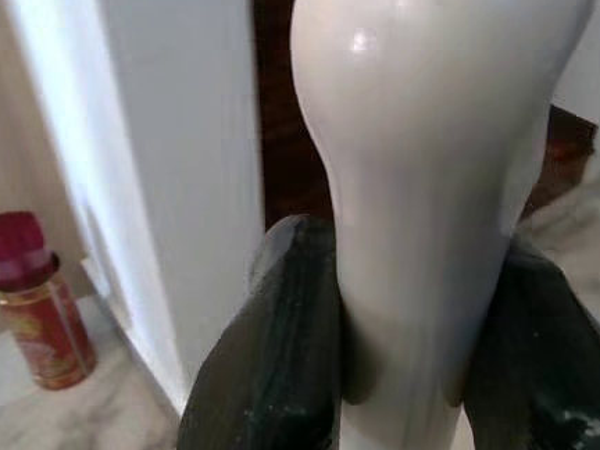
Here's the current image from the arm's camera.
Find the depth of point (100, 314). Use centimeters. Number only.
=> 115.3
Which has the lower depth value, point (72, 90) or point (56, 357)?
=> point (72, 90)
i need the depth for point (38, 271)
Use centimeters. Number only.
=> 90.2
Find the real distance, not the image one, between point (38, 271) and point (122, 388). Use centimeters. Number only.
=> 25.8
